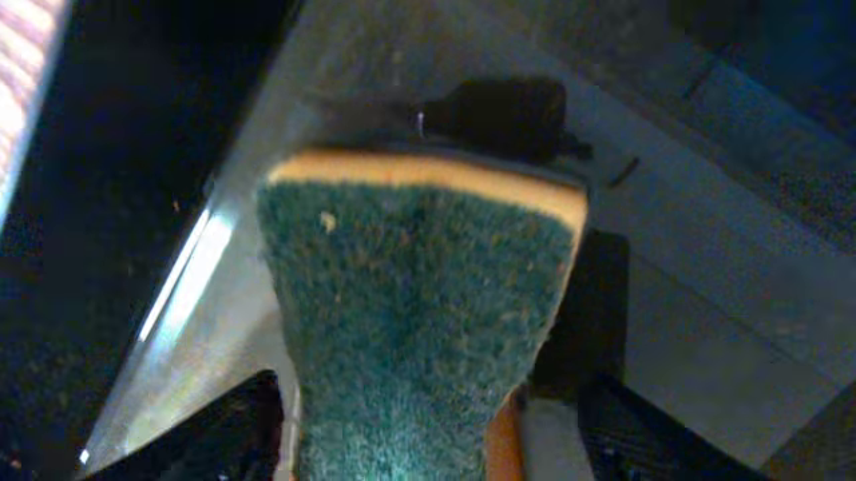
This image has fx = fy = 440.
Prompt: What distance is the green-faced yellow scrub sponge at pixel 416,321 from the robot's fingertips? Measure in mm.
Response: 31

